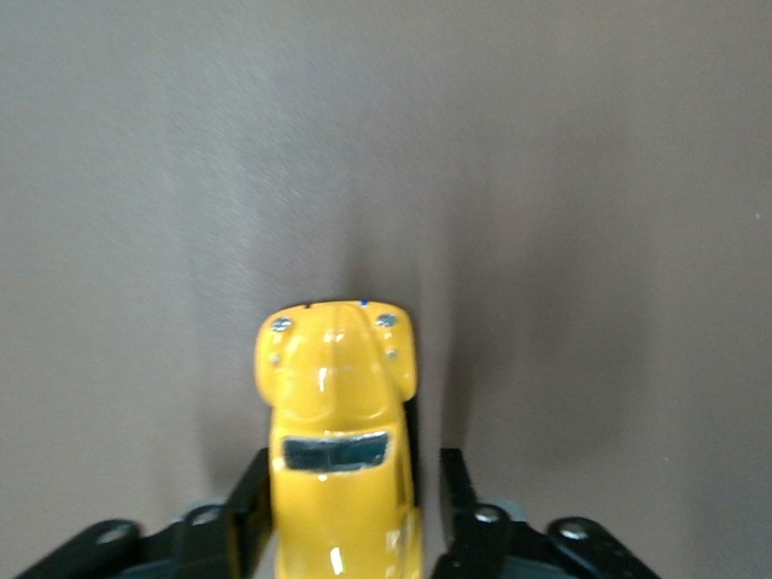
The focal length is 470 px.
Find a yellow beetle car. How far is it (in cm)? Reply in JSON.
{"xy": [333, 361], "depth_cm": 12.7}
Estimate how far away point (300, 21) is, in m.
0.14
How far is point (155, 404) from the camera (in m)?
0.15
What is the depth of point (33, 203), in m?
0.15
